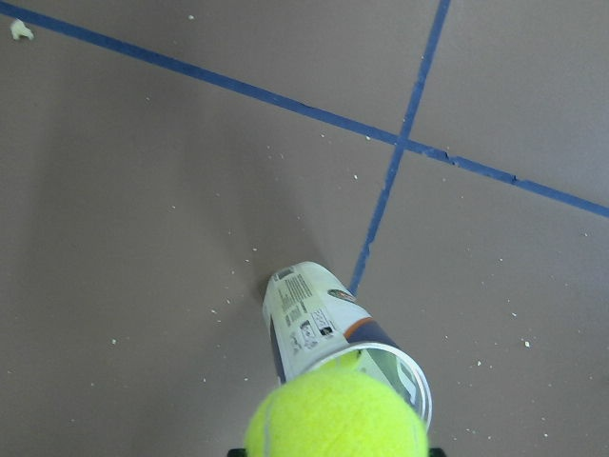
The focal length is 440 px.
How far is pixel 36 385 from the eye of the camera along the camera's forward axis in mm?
404

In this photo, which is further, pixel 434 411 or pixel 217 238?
pixel 434 411

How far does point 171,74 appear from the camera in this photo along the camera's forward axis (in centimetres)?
38.0

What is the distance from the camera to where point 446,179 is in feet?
1.42

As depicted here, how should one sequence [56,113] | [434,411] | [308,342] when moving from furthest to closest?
[434,411] → [56,113] → [308,342]

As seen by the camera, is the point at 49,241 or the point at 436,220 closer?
the point at 49,241

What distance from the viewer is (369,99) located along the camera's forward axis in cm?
40.9

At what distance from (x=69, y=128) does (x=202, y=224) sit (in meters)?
0.14

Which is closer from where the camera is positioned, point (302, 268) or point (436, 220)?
point (302, 268)

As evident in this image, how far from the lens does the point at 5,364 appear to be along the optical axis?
0.40 meters

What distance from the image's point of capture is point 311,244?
42.1 centimetres

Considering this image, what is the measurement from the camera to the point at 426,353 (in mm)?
459

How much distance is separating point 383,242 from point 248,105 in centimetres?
18.1

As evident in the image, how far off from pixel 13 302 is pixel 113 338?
0.297 ft

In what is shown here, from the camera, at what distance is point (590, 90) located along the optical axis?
440 mm

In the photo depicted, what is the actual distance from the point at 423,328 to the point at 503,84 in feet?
0.83

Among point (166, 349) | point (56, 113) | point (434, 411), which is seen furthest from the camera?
point (434, 411)

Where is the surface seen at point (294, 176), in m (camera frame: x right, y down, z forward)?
(-0.009, -0.050, 0.409)

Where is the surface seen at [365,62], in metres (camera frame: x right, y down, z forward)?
(0.056, -0.153, 0.403)

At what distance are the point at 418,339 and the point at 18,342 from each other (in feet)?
1.24

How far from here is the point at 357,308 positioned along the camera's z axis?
0.28 meters

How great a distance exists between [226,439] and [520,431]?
32.5 centimetres

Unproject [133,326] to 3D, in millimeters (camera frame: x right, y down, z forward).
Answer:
(-158, 88, 408)
